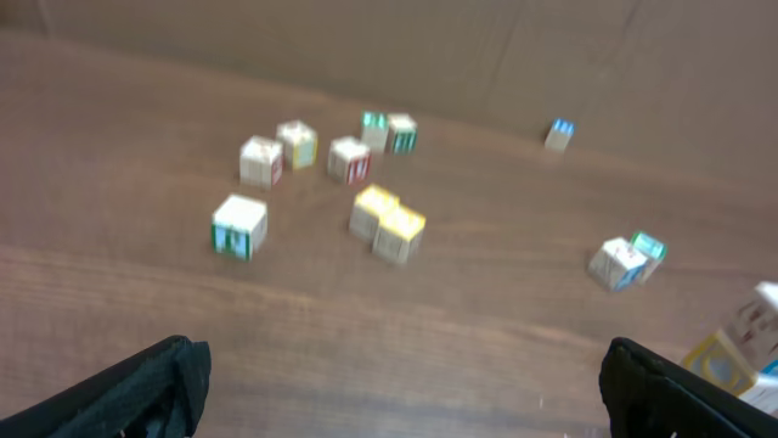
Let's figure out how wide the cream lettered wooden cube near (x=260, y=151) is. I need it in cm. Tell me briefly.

Measured across, the cream lettered wooden cube near (x=260, y=151) comes to 3.6 centimeters.

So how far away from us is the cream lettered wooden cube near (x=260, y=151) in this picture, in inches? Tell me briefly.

The depth of the cream lettered wooden cube near (x=260, y=151) is 14.1 inches.

